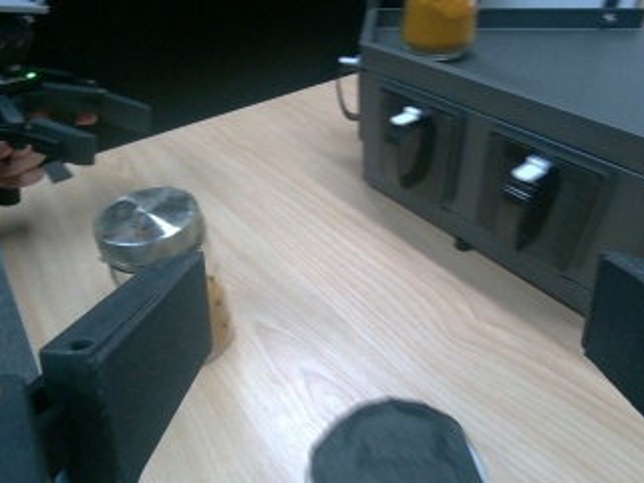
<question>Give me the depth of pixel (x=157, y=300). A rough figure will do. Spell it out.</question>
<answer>Seventy-six millimetres.</answer>
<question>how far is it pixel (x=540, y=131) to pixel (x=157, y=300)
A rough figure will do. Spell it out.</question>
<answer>Two hundred seventy-five millimetres.</answer>
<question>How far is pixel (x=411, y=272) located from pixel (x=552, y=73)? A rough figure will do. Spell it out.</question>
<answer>Two hundred five millimetres.</answer>
